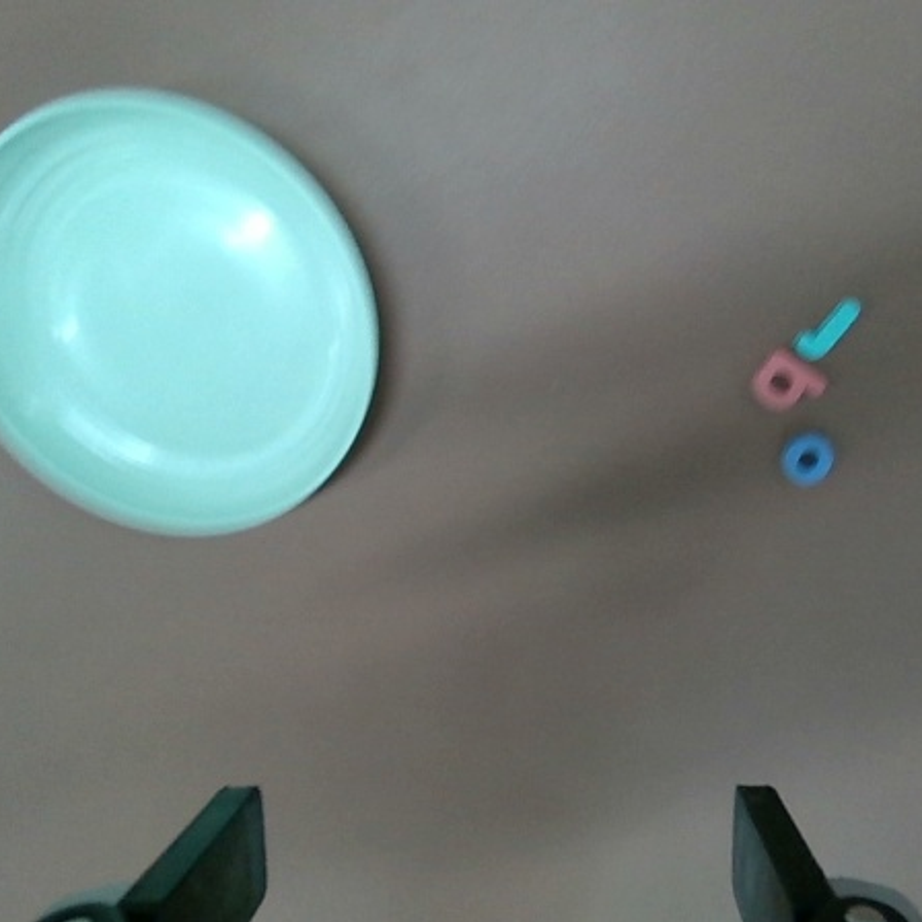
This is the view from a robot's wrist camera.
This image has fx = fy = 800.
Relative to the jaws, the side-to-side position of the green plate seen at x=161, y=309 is 177 millimeters left.
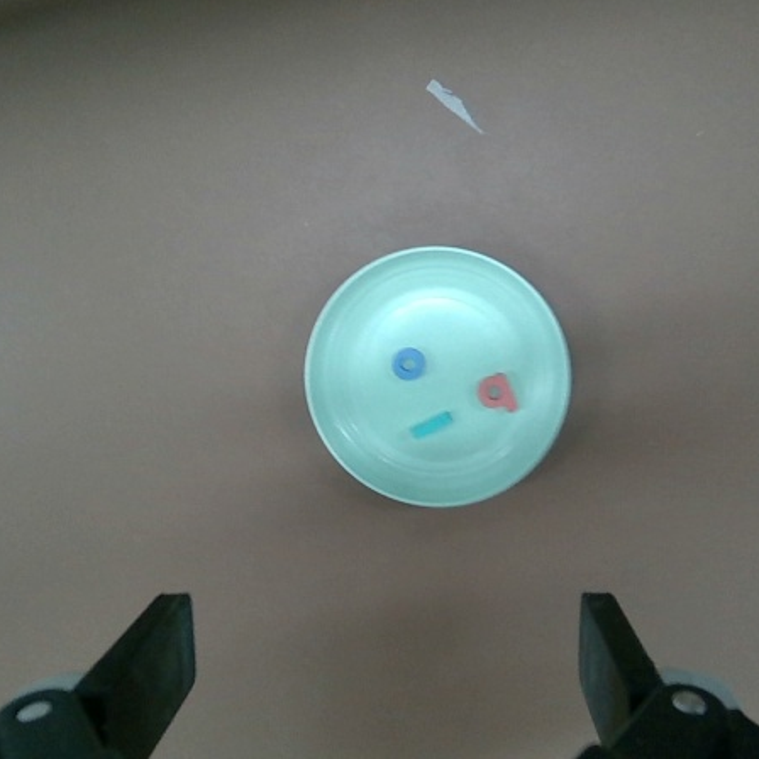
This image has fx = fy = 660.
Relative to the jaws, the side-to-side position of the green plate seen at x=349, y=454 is 53 millimeters left.
